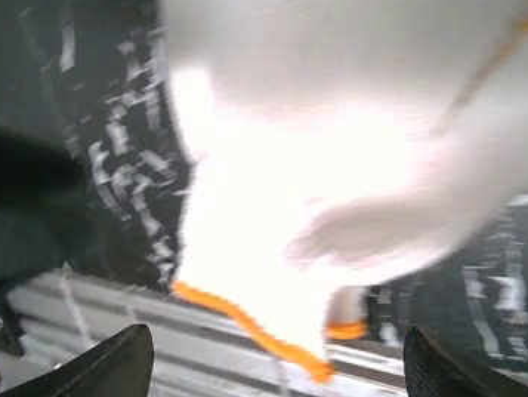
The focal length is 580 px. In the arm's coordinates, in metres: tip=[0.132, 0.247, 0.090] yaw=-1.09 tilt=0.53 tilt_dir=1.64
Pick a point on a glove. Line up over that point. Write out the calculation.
Glove: pixel (348, 171)
Going straight down, the gripper lands at: (356, 238)
Offset right in the picture ≈ -0.010 m
Offset up in the picture ≈ 0.016 m
Picture right, in the arm's axes = (cos(yaw), sin(yaw)) = (cos(-1.09), sin(-1.09)) = (0.462, -0.887)
Picture up, in the arm's axes = (-sin(yaw), cos(yaw)) = (0.887, 0.462)
Move = offset right * picture right + offset up * picture up = -0.010 * (0.462, -0.887) + 0.016 * (0.887, 0.462) = (0.010, 0.016) m
New position = tip + move = (0.132, 0.247) + (0.010, 0.016) = (0.142, 0.263) m
Length of the move = sqrt(0.010^2 + 0.016^2) = 0.019 m
Already lined up (within 0.02 m)? 0.019 < 0.02, so yes
